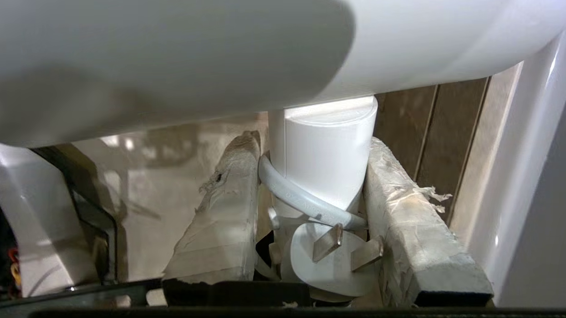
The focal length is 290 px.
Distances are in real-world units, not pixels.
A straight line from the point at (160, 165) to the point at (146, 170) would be 3.5 centimetres long.
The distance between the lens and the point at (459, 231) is 36.3 centimetres.
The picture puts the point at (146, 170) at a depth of 74.8 centimetres.
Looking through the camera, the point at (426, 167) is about 37.8 centimetres away.
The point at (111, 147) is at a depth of 69.8 centimetres.
